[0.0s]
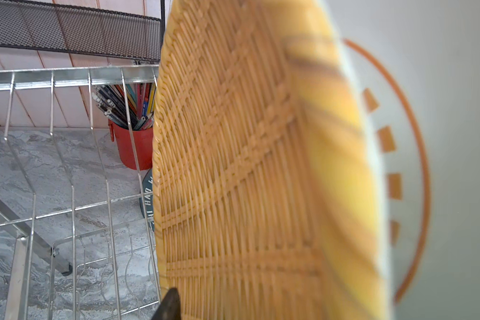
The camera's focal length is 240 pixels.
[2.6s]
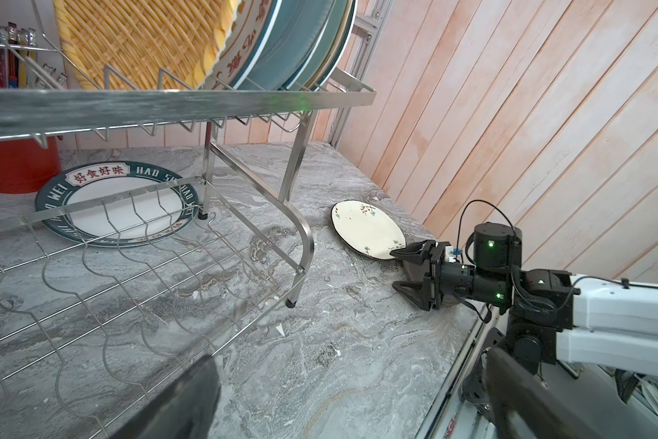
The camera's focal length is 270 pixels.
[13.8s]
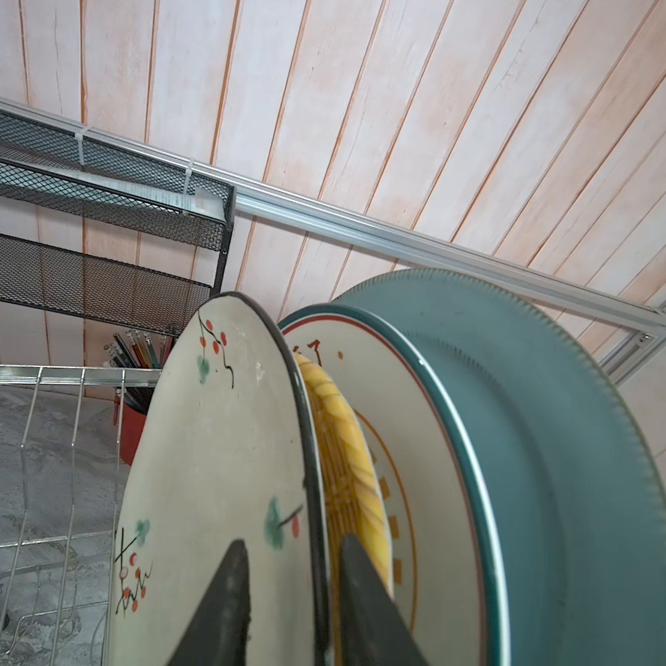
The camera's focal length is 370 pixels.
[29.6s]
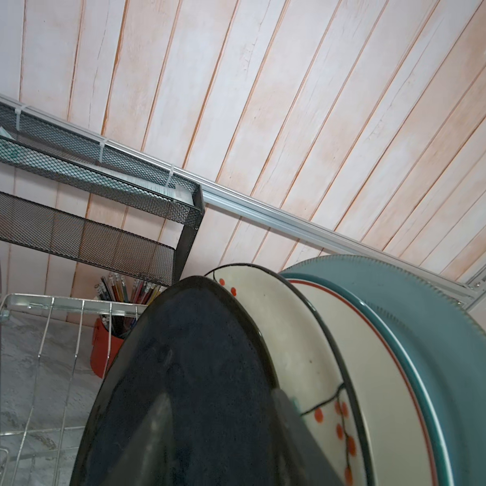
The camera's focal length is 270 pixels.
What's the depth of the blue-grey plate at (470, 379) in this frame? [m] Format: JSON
{"answer_m": 0.138}
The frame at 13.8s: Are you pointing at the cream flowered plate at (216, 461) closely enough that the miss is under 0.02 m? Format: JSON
{"answer": false}
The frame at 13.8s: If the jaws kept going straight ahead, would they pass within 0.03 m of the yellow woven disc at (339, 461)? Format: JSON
{"answer": true}
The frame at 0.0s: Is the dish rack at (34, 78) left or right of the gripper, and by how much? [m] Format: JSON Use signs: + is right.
{"right_m": -0.131}
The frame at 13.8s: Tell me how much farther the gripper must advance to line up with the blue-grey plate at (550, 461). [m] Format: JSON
{"answer_m": 0.030}
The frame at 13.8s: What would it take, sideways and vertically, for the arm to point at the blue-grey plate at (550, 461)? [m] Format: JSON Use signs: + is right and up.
{"right_m": 0.085, "up_m": 0.001}
